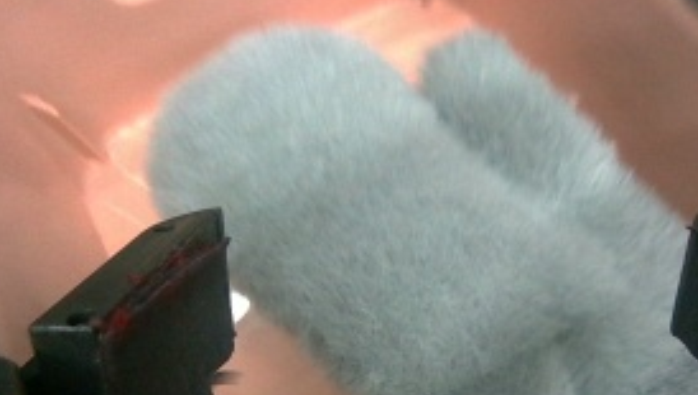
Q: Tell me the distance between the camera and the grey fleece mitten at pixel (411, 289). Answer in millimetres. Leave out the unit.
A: 128
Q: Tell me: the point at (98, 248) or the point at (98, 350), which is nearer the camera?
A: point at (98, 350)
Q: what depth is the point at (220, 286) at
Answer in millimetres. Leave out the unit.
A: 89
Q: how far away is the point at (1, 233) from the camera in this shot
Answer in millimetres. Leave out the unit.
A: 148
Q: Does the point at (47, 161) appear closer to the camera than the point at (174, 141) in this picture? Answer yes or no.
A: no
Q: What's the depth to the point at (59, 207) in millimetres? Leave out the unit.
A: 188
